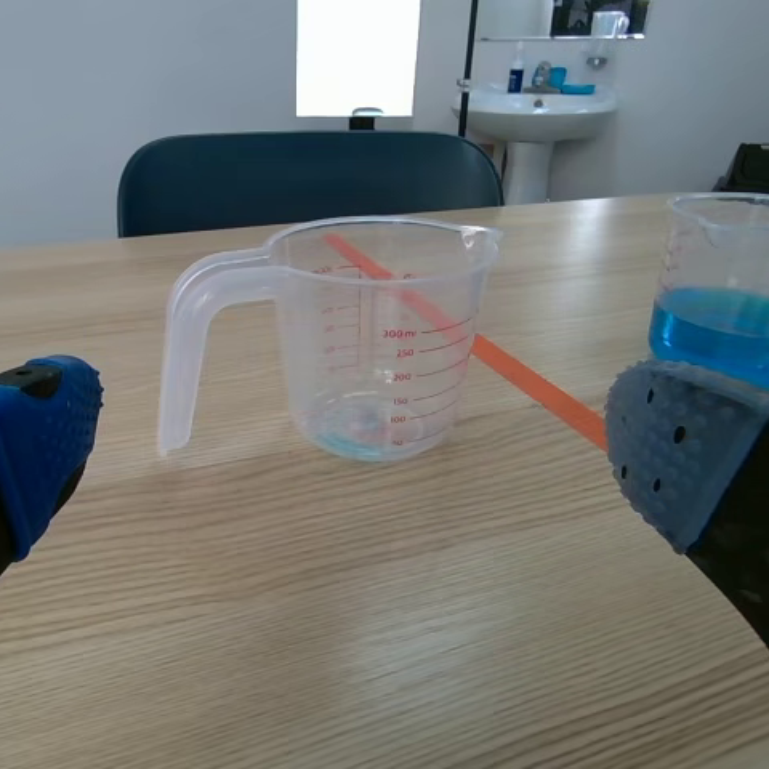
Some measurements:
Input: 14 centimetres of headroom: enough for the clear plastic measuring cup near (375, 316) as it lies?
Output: Yes
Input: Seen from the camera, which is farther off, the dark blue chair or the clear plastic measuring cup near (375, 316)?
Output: The dark blue chair
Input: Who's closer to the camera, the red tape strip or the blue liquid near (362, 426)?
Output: The blue liquid
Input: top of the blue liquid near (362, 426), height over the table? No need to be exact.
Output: 3 centimetres
